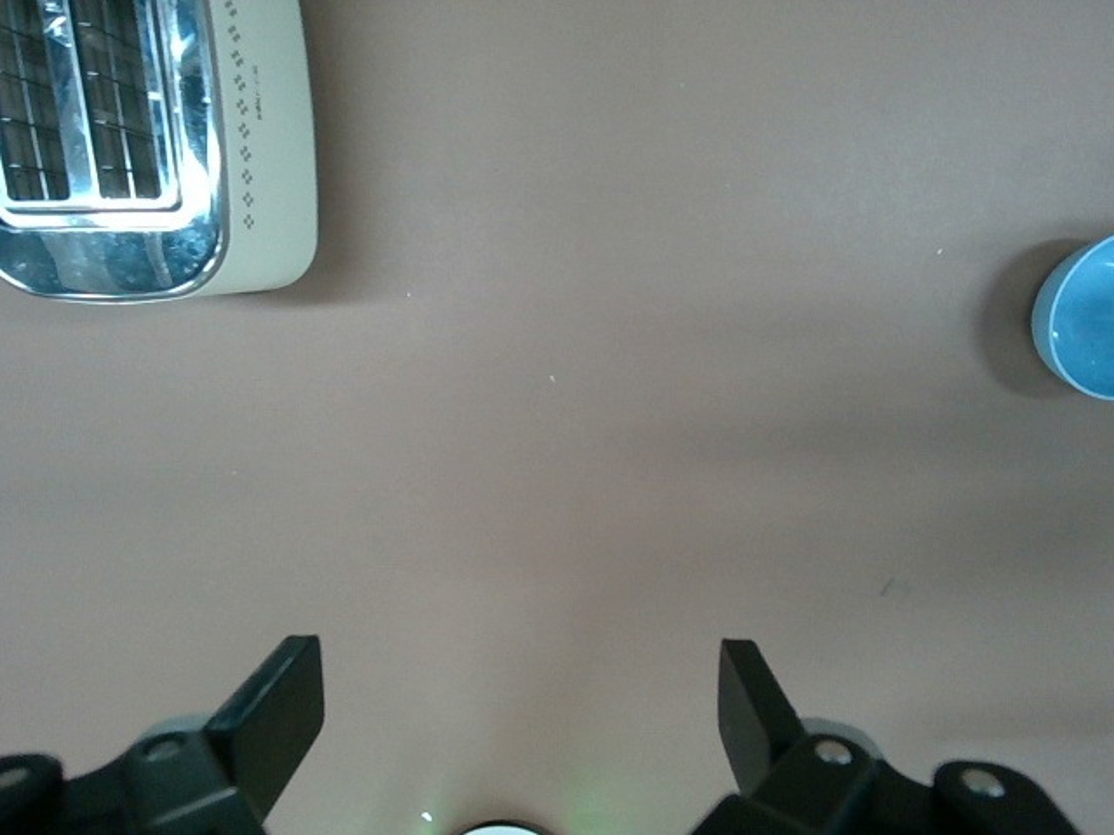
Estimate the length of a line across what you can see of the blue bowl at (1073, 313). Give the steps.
Real size ≈ 10.4 cm
Edge pixels: (1073, 254), (1073, 385)
Size in pixels = 385 − 254 = 131 px
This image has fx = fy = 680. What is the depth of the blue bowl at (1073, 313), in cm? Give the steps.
Depth = focal length × real size ÷ size in pixels = 680 × 10.4 ÷ 131 = 54.0 cm
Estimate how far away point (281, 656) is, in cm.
13.7
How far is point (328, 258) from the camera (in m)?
0.560
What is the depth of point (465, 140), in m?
0.538
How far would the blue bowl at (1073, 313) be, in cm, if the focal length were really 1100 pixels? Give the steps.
Depth = focal length × real size ÷ size in pixels = 1100 × 10.4 ÷ 131 = 87.3 cm
